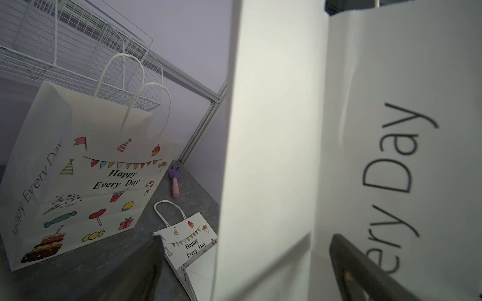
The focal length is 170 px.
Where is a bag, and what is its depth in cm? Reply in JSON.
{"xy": [89, 160], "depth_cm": 27.7}
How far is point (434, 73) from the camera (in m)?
0.077
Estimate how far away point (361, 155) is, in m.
0.092
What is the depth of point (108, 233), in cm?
40.8
